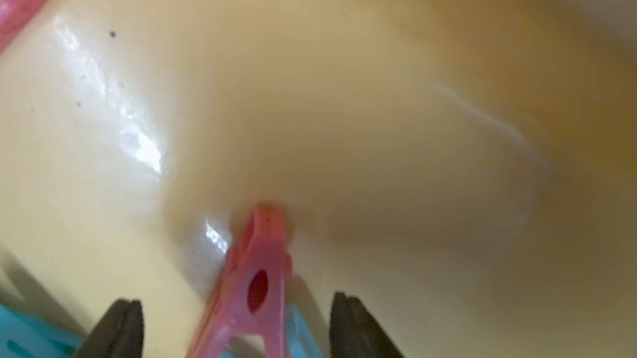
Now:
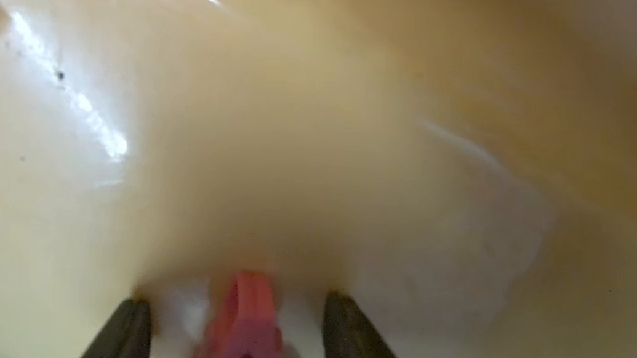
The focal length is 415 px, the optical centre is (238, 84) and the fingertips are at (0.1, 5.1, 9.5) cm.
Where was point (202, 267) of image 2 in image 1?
[228, 196]
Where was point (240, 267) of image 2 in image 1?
[259, 198]
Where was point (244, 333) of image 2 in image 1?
[259, 253]
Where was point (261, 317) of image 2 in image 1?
[274, 242]
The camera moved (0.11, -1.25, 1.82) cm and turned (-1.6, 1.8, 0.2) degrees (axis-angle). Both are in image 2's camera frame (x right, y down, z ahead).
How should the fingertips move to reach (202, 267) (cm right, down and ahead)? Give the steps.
Match in image 1: (228, 196)
Lens distortion: small
Without the rotation = (228, 196) rotated by (1.6, -1.8, -0.2) degrees = (215, 184)
Disparity in y = 184 - 267 = -83 px
Pixels from centre = 184 - 84 = 100 px
Depth = (focal length × move down - pixels from centre × move ahead) / disparity = (415 × (-1.25) - 100 × 1.82) / (-83) = (-518.75 - 182) / (-83) = -700.75 / (-83) = 8.4 cm
Right of the camera ≈ -0.7 cm
Down from the camera ≈ 3.5 cm
Offset = (right, down, depth) - fingertips = (-0.7, 3.5, 8.4) - (0.1, 5.1, 9.5) = (-0.8, -1.6, -1.1) cm
Is that point where the fingertips would close? no
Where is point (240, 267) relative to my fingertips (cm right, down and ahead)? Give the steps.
Match in image 1: (259, 198)
Lens distortion: small
Without the rotation = (259, 198) rotated by (1.6, -1.8, -0.2) degrees = (246, 185)
Disparity in y = 185 - 267 = -82 px
Pixels from centre = 185 - 84 = 101 px
Depth = (focal length × move down - pixels from centre × move ahead) / disparity = (415 × (-1.25) - 101 × 1.82) / (-82) = (-518.75 - 183.82) / (-82) = -702.57 / (-82) = 8.6 cm
Right of the camera ≈ 0.0 cm
Down from the camera ≈ 3.5 cm
Offset = (right, down, depth) - fingertips = (0.0, 3.5, 8.6) - (0.1, 5.1, 9.5) = (-0.1, -1.6, -0.9) cm
Is that point where the fingertips would close? maybe
